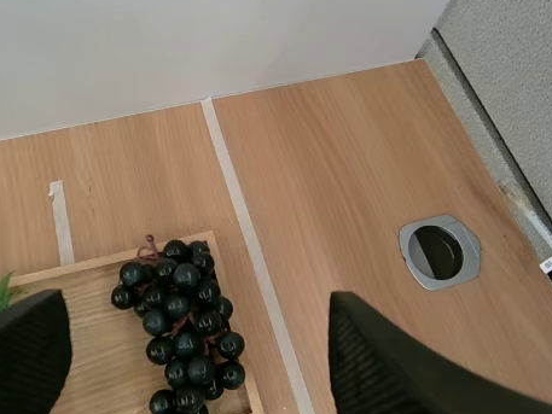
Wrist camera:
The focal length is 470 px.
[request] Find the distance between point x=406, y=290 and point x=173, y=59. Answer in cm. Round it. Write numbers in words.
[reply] thirty-one centimetres
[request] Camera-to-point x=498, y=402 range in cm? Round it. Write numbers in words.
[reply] seven centimetres
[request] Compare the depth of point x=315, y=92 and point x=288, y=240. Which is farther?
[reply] point x=315, y=92
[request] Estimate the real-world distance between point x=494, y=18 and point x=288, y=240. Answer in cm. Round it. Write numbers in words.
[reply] twenty-nine centimetres
